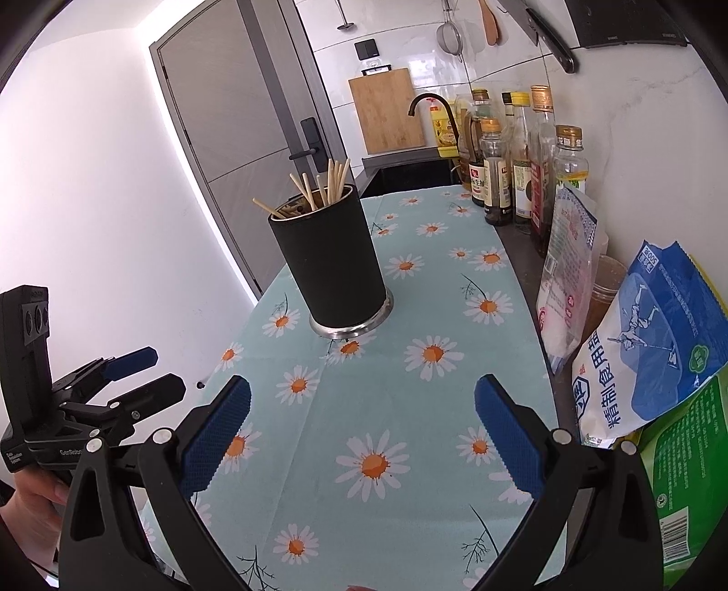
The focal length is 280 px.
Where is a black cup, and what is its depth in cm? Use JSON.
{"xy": [327, 247], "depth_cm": 28.3}
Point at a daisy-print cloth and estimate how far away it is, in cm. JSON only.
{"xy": [362, 470], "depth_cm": 20.9}
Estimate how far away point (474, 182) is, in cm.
52.3
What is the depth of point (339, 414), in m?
0.262
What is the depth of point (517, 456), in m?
0.066
